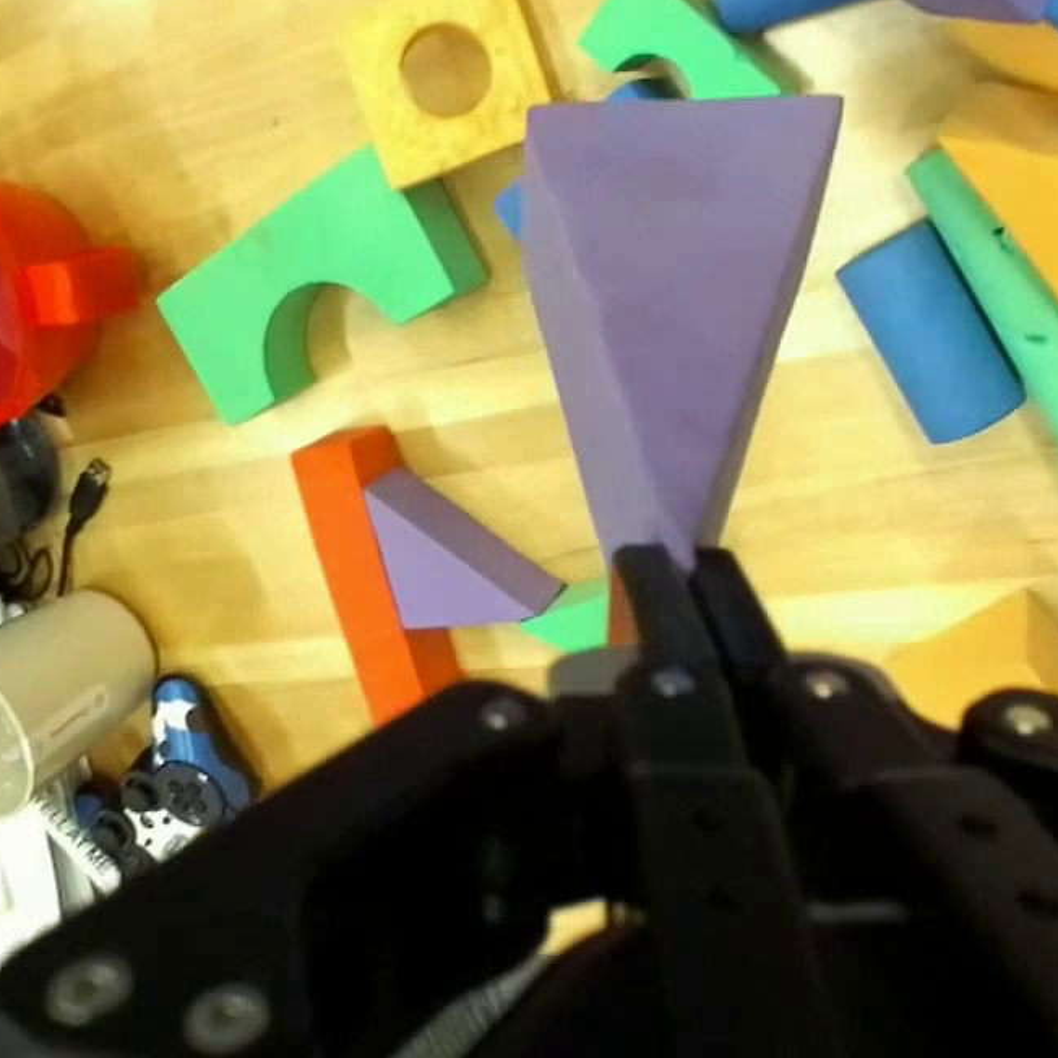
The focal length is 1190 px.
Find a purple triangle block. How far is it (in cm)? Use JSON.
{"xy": [464, 583], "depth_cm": 56.2}
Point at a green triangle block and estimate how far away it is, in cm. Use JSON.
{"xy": [567, 623], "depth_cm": 54.5}
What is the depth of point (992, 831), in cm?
9.5
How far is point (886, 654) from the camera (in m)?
0.522
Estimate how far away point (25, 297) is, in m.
0.581
